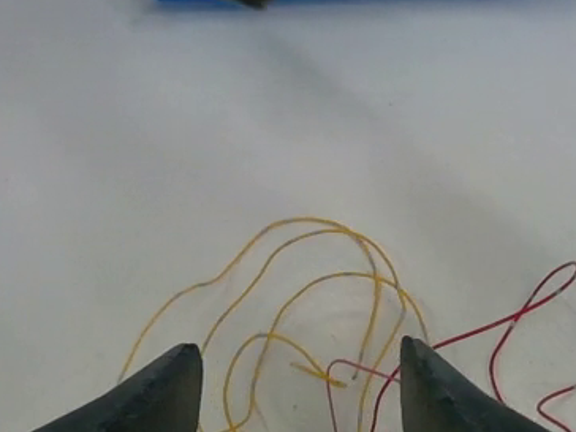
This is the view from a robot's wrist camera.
* **straight-line distance pixel 46,386 to pixel 206,73 (m):** 0.213
* **direct distance pixel 219,344–pixel 385,390 (m):** 0.086
* **camera range to pixel 206,73 (m):** 0.413
* **more remote of pixel 219,344 and pixel 40,136:** pixel 40,136
* **pixel 46,386 z-depth (m):** 0.322
* **pixel 385,390 camera depth (m):** 0.268
